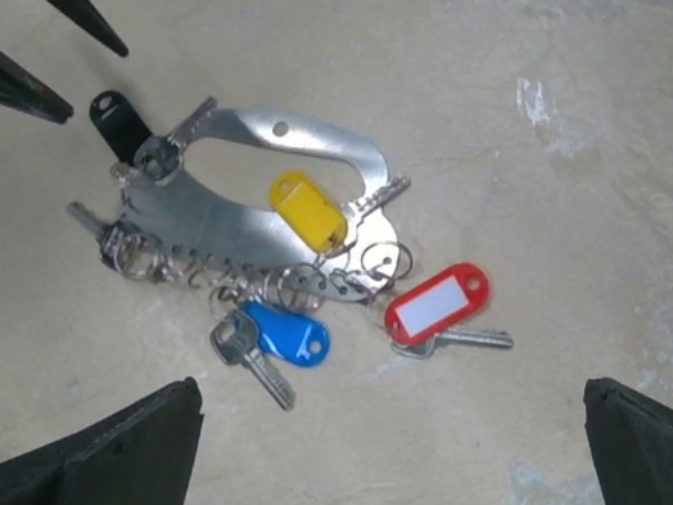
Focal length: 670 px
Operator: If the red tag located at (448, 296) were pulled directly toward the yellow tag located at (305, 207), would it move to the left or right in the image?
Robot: Left.
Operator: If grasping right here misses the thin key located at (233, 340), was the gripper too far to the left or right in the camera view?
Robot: Right.
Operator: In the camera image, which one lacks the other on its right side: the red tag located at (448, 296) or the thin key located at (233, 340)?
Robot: The red tag.
